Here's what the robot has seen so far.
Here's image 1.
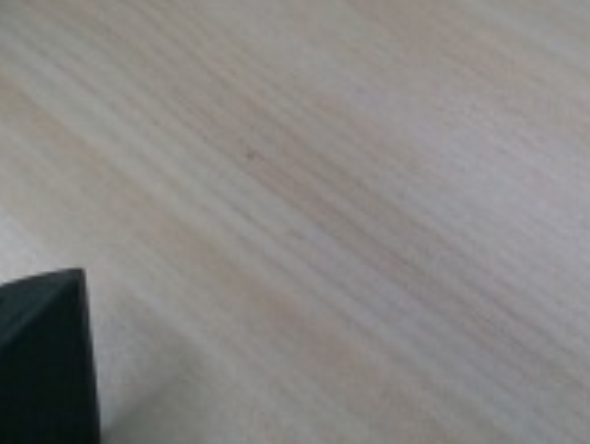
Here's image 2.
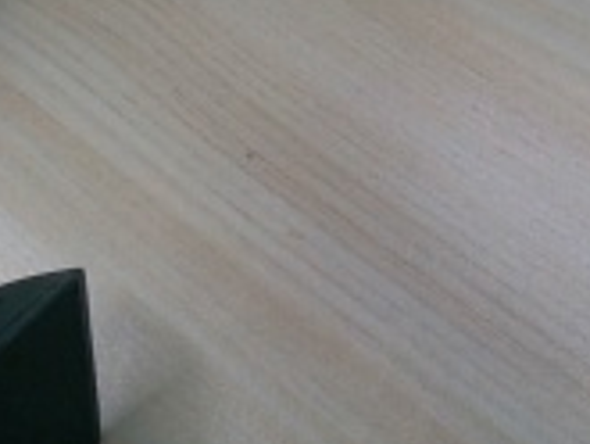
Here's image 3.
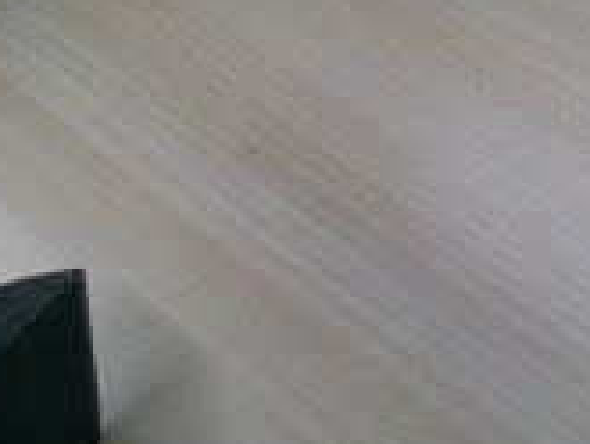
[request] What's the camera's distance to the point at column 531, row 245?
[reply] 110 mm
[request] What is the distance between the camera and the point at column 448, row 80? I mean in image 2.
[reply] 126 mm
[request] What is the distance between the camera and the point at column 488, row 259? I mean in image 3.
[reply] 110 mm
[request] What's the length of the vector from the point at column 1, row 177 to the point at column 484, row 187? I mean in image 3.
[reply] 75 mm
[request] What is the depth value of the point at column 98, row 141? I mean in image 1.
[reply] 129 mm
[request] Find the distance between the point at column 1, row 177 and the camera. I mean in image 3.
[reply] 128 mm
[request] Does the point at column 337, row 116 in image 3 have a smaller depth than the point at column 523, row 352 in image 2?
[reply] Nope
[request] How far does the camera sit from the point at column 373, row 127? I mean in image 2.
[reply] 123 mm
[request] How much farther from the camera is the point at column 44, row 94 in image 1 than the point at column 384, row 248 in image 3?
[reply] 21 mm
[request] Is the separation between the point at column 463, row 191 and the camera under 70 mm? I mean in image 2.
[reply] Nope
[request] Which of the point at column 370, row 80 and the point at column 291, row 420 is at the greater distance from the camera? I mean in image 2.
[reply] The point at column 370, row 80
